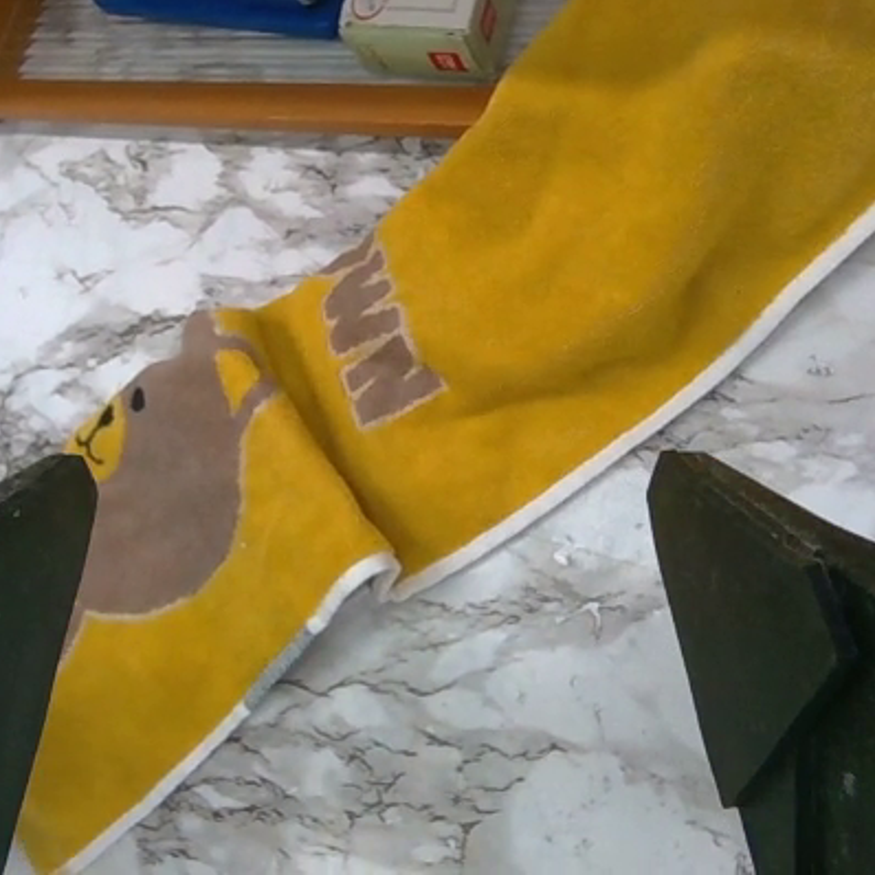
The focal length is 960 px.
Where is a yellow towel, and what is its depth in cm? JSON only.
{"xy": [755, 82], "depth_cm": 25.3}
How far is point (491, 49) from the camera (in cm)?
34.7
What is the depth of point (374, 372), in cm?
34.3
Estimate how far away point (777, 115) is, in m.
0.26
